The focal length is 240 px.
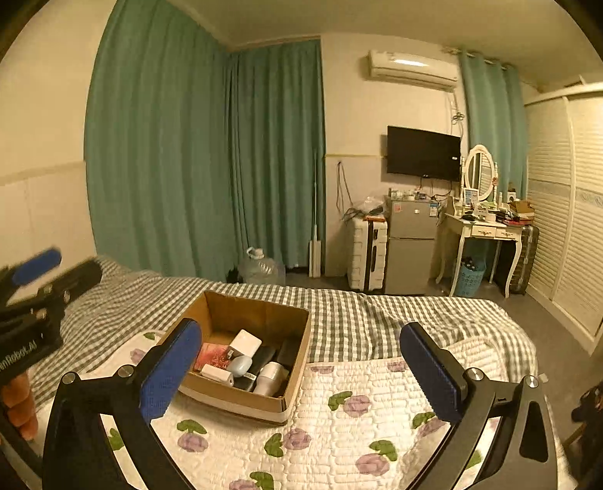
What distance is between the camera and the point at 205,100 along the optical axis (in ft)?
5.41

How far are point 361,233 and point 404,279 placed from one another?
0.56 m

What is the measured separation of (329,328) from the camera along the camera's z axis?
1.649 feet

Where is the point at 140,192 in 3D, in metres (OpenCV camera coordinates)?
(-0.930, -0.314, 1.132)

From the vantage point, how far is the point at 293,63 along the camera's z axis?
189.1 centimetres

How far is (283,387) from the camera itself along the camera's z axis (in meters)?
0.35

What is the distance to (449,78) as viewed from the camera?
1489 mm

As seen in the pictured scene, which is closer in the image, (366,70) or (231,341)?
(231,341)

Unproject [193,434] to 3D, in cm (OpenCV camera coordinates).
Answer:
(-17.5, 30.4, 26.4)

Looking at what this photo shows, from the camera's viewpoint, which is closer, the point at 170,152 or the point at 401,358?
the point at 401,358

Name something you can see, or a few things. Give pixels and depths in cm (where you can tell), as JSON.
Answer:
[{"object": "small fridge", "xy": [412, 244], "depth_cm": 177.4}, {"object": "floral quilt", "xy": [341, 437], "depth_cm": 26.9}, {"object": "dressing table", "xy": [484, 232], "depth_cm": 153.9}, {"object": "checked sheet", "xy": [379, 317], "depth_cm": 51.8}, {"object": "water jug", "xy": [261, 269]}, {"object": "suitcase", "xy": [366, 255], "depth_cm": 183.6}]

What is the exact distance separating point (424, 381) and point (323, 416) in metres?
0.33

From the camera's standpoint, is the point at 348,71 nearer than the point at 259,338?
No

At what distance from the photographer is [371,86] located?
1.82 m

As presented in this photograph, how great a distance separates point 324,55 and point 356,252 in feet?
6.41

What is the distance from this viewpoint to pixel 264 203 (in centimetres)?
235.7

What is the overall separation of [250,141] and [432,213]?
1.81 meters

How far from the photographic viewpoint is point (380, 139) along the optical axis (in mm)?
1950
